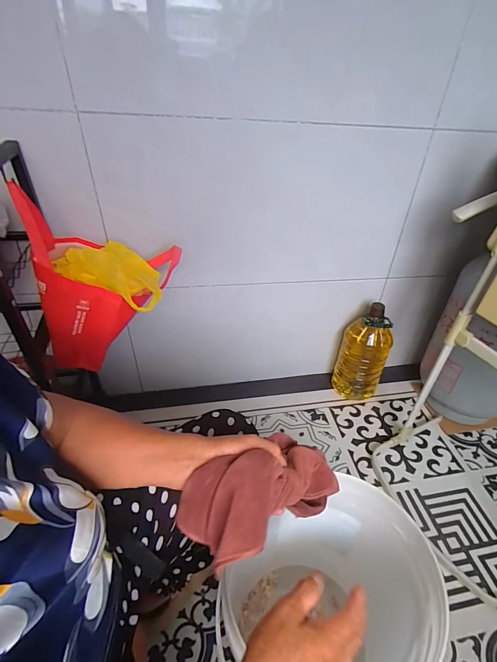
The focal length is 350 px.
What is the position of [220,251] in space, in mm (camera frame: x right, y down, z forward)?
(-74, -216, 989)

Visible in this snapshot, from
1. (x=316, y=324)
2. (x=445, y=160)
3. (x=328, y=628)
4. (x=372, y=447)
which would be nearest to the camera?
(x=328, y=628)

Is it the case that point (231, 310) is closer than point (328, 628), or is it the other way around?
point (328, 628)

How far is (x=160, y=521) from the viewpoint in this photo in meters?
0.50

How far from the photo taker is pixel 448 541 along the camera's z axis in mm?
810

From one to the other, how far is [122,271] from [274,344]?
617 millimetres

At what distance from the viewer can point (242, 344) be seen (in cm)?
117.6

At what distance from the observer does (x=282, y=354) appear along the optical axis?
1.24 m

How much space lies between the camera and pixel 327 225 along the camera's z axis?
1.02m

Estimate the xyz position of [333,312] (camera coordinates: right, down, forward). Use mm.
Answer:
(285, -57, 1145)

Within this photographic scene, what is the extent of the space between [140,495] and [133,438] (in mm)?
146

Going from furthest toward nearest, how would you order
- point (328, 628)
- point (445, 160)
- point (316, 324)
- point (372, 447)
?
1. point (316, 324)
2. point (372, 447)
3. point (445, 160)
4. point (328, 628)

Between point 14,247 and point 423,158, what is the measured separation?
98.9 cm

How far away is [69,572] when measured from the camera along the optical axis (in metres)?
0.28

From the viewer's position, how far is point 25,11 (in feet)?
2.04

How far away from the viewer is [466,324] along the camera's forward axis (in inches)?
30.66

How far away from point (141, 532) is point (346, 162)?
0.91m

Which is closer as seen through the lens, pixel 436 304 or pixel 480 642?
pixel 480 642

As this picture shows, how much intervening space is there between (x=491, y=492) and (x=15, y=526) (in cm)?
112.5

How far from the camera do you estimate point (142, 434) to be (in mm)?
422

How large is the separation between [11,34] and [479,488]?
1.43 m

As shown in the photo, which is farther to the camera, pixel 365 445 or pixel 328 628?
pixel 365 445

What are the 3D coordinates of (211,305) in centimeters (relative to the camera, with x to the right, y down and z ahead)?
(-10.6, -7.1, 105.5)
